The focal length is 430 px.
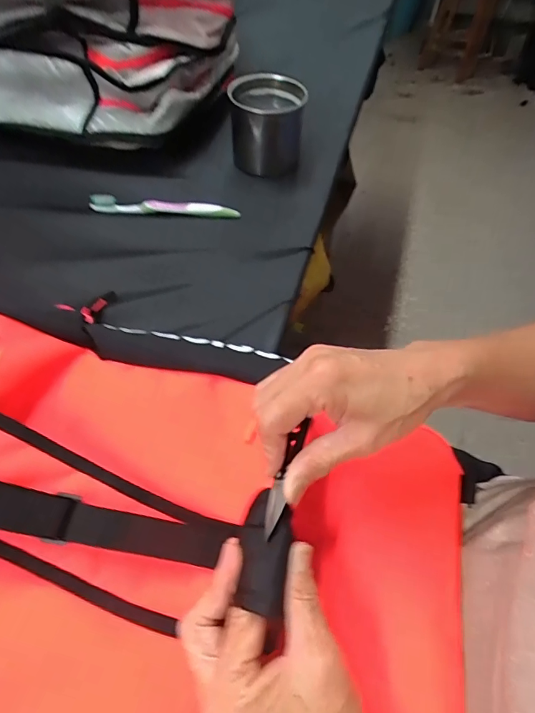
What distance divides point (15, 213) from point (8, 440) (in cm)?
36.3

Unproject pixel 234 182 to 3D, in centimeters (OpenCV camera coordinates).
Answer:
(-4.4, -23.6, 58.4)

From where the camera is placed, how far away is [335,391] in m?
0.243

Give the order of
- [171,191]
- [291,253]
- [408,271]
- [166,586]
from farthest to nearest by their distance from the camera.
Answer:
[408,271] > [171,191] > [291,253] > [166,586]

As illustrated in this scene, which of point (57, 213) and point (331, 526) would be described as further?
point (57, 213)

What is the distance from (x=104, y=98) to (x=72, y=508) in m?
0.558

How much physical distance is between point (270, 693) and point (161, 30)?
2.413ft

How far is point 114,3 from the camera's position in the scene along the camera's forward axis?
0.553 meters

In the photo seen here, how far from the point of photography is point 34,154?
2.012 ft

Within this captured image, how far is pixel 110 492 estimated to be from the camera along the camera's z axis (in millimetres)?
319

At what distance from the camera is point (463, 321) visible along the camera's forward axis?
155.7 centimetres

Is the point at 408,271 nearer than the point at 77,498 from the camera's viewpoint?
No

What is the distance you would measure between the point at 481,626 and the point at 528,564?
0.437 ft

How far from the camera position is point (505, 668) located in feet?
0.659

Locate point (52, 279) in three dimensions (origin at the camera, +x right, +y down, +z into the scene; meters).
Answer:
(-0.253, -0.091, 0.507)

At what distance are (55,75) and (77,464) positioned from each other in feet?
1.738

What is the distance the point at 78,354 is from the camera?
0.379 m

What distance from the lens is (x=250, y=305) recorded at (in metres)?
0.534

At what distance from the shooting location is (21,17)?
549mm

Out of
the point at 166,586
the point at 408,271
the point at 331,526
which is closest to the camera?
the point at 166,586

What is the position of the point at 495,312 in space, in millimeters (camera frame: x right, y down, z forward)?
(851, -164, 1606)

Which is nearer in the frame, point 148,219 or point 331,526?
point 331,526

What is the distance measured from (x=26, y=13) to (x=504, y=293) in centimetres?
163.6
